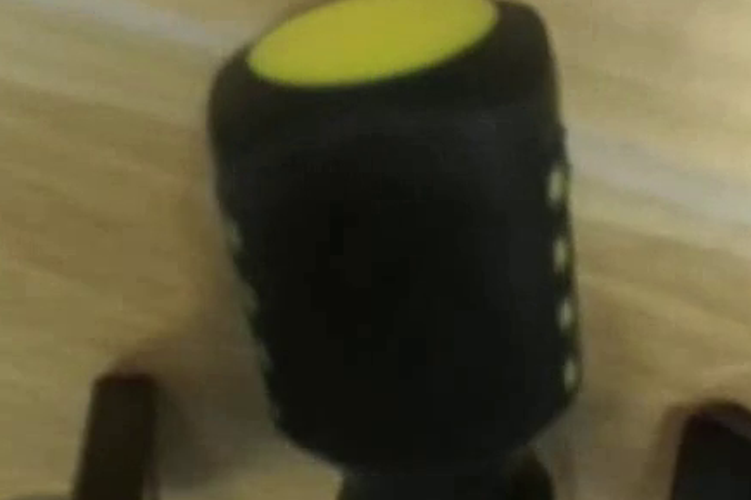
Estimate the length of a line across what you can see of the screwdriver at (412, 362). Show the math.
Physical size ≈ 3.3 cm
Endpoints: (265, 382), (577, 340)
Size in the image = √((577 − 265)² + (382 − 340)²) = 315 px
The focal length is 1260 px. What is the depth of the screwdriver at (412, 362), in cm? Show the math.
Depth = focal length × physical size / size in the image = 1260 × 3.3 / 315 = 13.2 cm
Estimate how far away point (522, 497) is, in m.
0.151
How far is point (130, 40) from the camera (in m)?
0.133
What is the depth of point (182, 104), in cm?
13.6
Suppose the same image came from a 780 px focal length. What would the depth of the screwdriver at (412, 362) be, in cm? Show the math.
Depth = focal length × physical size / size in the image = 780 × 3.3 / 315 = 8.2 cm
